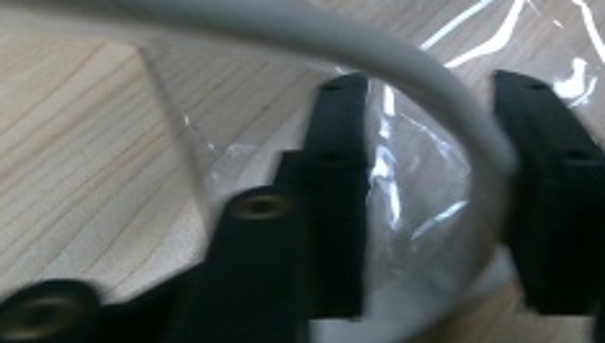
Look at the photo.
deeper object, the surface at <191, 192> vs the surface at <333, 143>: the surface at <191, 192>
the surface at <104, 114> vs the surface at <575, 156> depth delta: 8.0cm
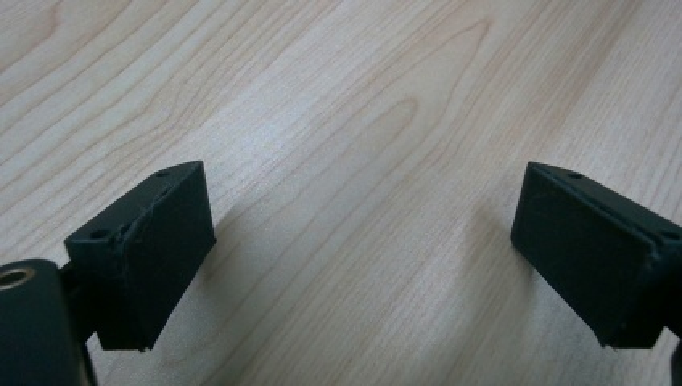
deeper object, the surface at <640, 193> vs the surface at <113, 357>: the surface at <640, 193>
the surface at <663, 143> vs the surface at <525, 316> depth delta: 2.1cm
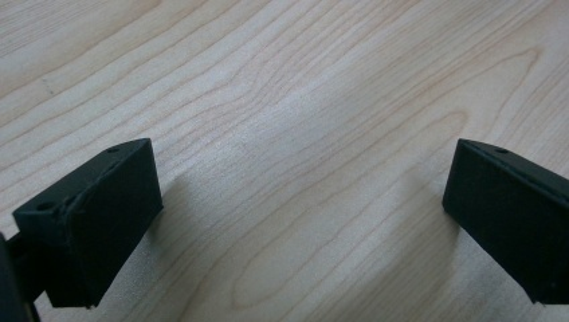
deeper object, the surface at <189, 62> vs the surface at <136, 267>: the surface at <189, 62>
